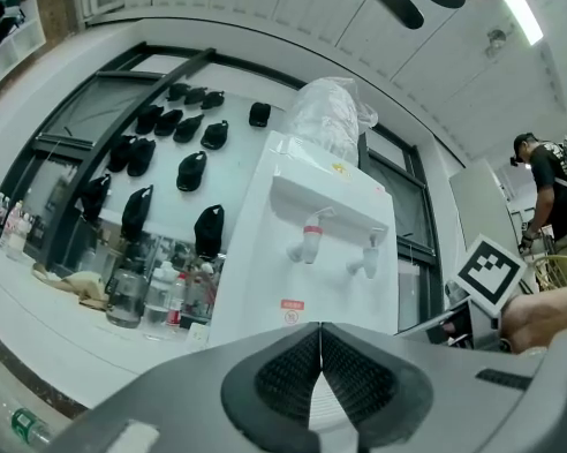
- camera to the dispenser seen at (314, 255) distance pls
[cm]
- 20.8 centimeters.
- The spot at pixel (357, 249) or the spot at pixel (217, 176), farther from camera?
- The spot at pixel (217, 176).
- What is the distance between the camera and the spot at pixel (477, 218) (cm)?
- 87.6 centimeters.
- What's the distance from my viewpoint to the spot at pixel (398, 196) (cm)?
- 130.9 centimeters.
